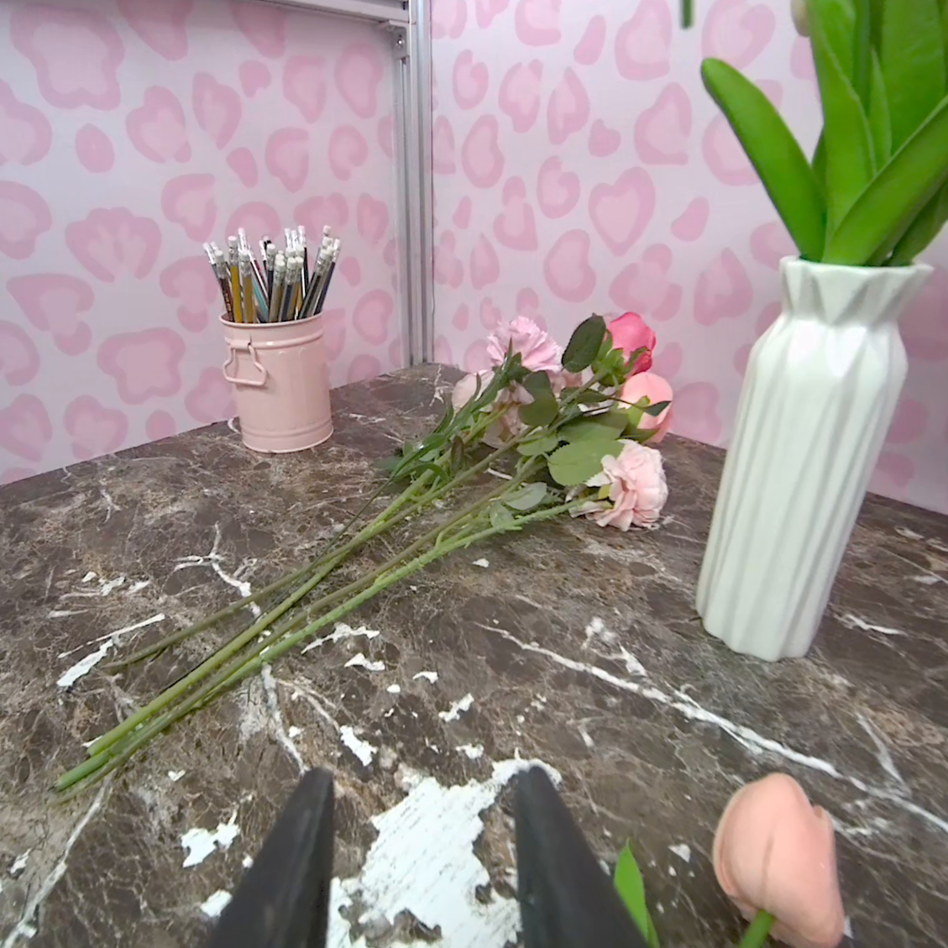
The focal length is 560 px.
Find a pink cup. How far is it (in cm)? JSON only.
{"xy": [276, 368], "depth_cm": 50.3}
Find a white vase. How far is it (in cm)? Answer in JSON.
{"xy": [824, 375], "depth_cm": 23.4}
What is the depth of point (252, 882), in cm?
6.9
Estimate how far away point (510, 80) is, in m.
0.624
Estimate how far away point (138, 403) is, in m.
0.627
